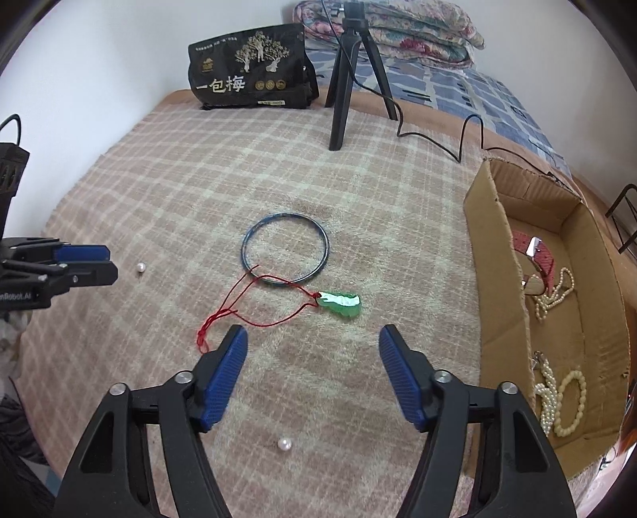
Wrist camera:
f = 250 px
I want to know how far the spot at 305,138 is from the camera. approximately 28.2 cm
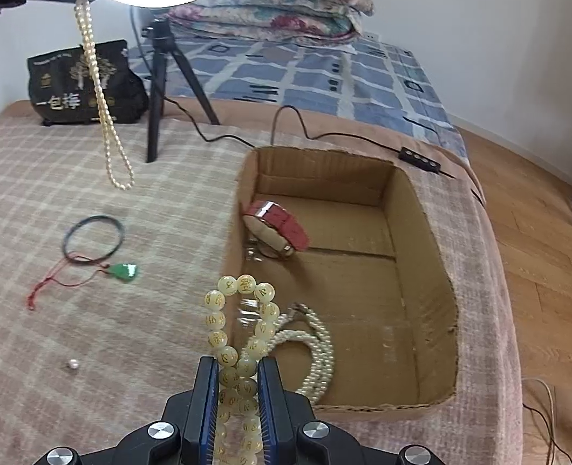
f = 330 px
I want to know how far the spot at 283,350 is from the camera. approximately 24.4 cm
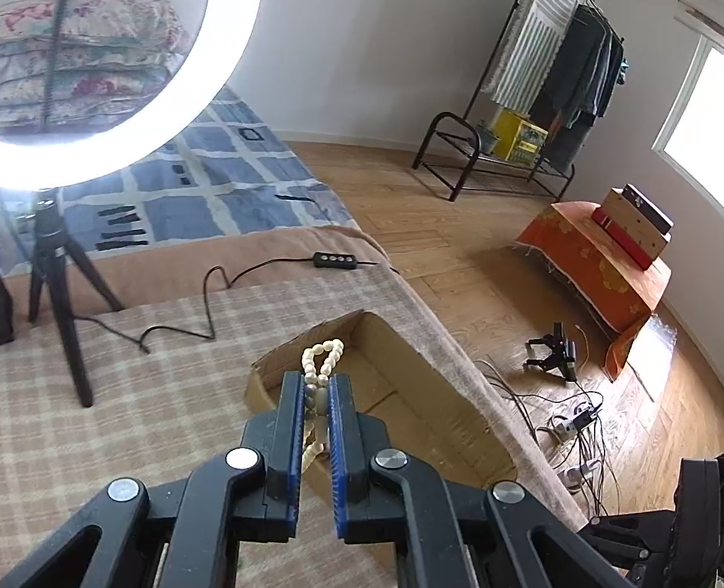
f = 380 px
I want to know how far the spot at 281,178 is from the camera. approximately 76.7 cm
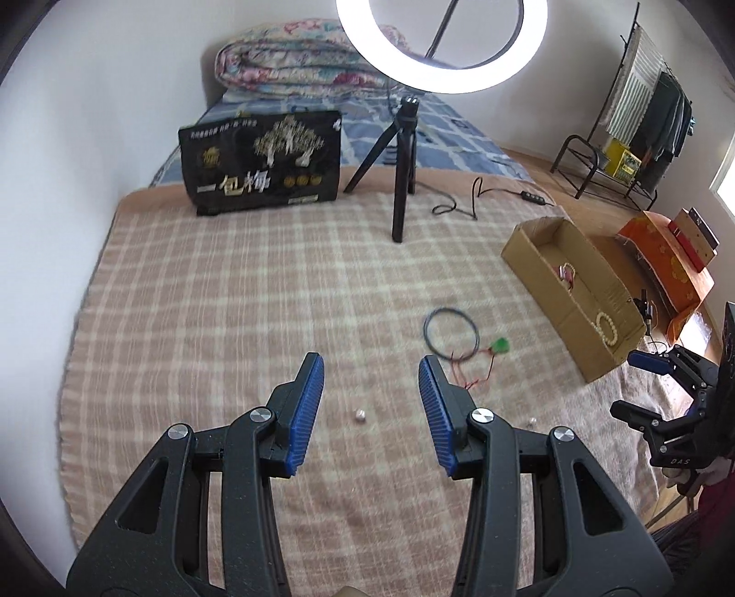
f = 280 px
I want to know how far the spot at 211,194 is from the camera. approximately 34.9 cm
